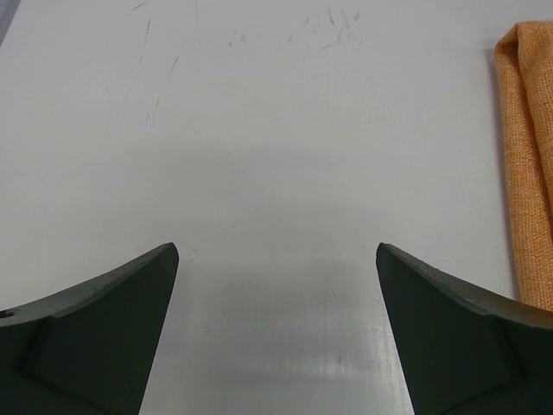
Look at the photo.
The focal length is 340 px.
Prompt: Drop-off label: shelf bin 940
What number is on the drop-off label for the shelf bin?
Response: 940

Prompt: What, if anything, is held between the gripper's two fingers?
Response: The gripper is not holding anything.

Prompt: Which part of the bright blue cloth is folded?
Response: The cloth is orange, not blue.

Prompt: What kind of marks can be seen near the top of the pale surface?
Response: Small dark scratches or scuffs

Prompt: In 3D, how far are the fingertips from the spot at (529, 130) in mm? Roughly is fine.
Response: 180 millimeters

